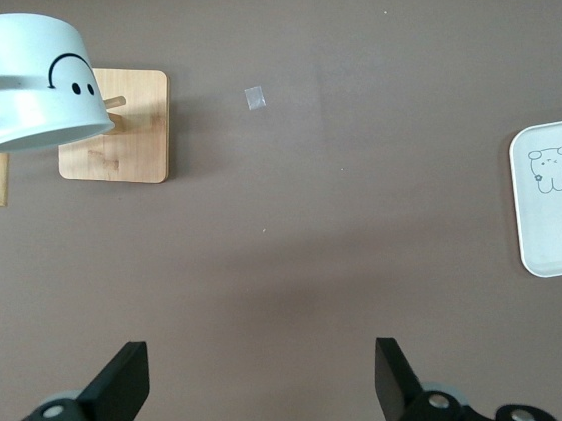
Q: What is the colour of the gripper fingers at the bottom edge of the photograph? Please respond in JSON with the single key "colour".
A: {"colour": "black"}
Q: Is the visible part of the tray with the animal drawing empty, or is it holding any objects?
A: The visible part of the tray is empty.
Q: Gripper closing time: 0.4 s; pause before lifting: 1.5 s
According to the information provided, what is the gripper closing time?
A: The gripper closing time is 0.4 s.
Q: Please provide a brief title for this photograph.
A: Cup, Wooden Stand and Tray
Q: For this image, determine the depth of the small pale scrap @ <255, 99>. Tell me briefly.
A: The small pale scrap @ <255, 99> sits about 55.0 cm away.
